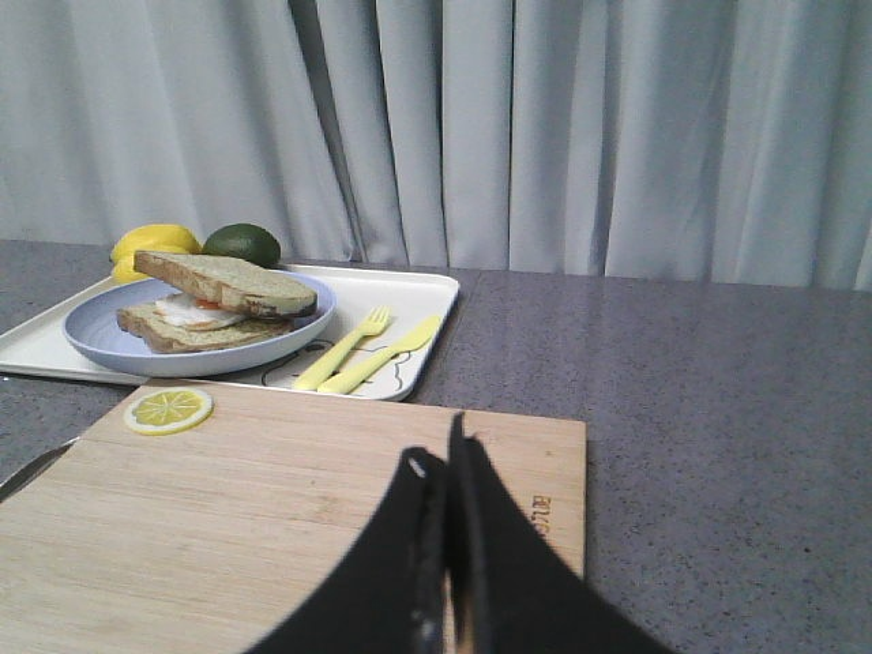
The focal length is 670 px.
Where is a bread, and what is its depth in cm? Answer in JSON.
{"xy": [250, 289], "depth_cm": 55.1}
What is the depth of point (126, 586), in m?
0.330
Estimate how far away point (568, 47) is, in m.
0.669
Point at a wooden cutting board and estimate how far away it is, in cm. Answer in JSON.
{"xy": [177, 544], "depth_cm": 35.5}
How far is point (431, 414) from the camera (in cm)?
46.5
